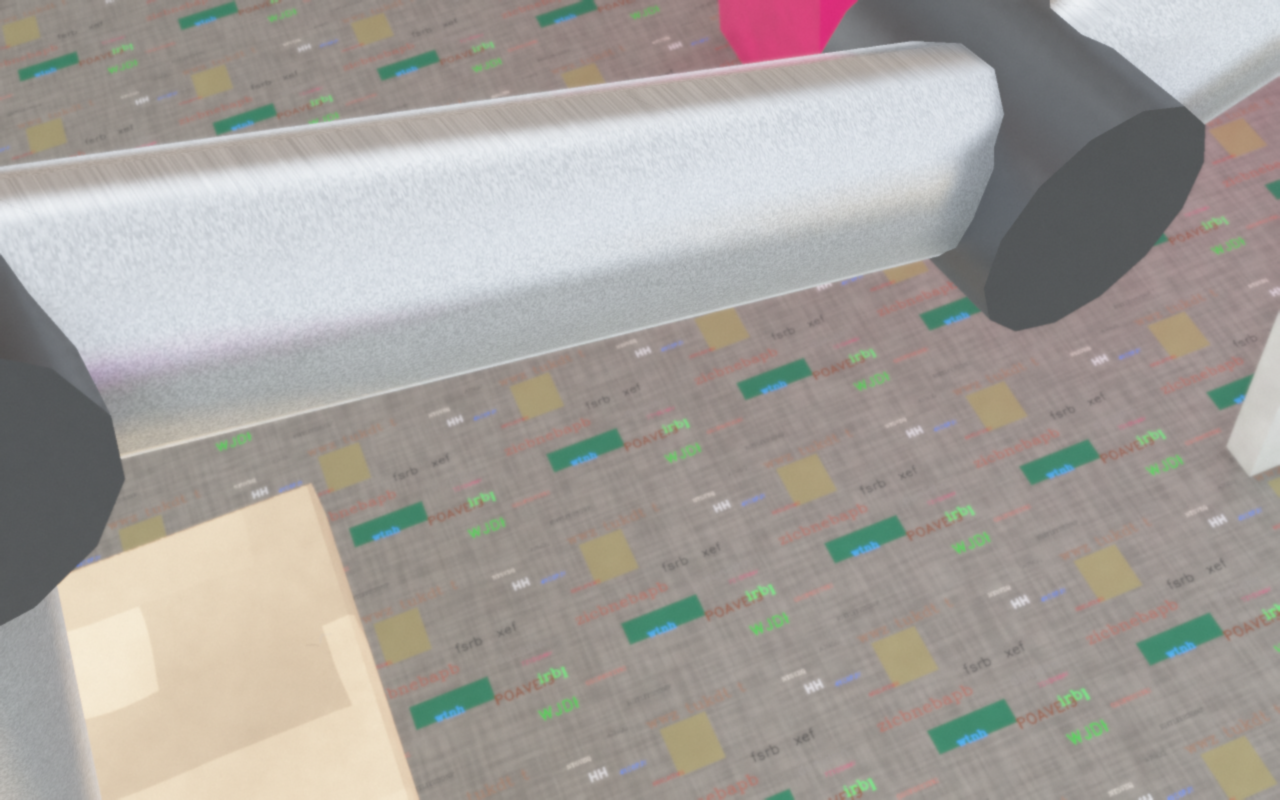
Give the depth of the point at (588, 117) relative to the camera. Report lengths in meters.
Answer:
Roughly 0.25 meters.
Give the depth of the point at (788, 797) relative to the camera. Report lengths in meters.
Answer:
Roughly 1.33 meters.
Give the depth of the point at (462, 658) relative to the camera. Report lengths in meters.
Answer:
Roughly 1.43 meters.
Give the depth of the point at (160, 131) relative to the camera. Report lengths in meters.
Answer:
Roughly 1.86 meters.
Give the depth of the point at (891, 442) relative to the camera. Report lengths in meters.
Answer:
Roughly 1.52 meters.
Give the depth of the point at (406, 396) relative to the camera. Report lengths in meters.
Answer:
Roughly 1.60 meters.
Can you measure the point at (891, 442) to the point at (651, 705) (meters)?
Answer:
Roughly 0.35 meters.
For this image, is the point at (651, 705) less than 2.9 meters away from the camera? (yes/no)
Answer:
Yes.
